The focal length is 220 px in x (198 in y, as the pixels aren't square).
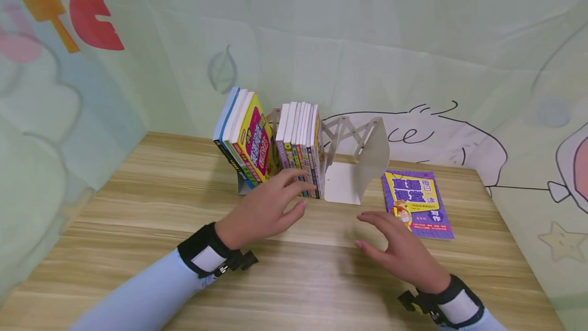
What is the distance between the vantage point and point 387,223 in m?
0.39

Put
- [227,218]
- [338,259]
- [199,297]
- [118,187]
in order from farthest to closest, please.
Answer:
[118,187]
[338,259]
[199,297]
[227,218]

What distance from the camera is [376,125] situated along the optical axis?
1.742 feet

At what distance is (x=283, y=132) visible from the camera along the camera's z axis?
426 millimetres

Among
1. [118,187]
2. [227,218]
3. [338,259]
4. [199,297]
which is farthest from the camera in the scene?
[118,187]

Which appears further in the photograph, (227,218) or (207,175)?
(207,175)

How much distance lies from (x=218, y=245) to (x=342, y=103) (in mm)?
421

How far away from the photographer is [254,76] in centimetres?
49.0

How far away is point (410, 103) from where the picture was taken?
53.3cm

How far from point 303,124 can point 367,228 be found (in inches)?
12.04

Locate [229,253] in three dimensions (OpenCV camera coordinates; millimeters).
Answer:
(-102, 136, 313)

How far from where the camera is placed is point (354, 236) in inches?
20.38

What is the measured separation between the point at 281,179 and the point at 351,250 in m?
0.28

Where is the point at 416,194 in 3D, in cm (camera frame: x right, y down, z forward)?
(30.1, 8.5, 59.7)

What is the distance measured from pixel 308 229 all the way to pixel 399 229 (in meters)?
0.21

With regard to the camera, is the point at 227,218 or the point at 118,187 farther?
the point at 118,187

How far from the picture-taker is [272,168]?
535mm

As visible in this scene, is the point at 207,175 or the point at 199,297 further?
the point at 207,175

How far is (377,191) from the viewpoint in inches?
23.58

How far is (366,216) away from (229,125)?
0.30 meters

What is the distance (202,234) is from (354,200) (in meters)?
0.38

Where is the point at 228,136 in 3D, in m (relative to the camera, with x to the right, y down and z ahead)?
(-0.122, -0.054, 0.369)

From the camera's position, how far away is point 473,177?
677mm
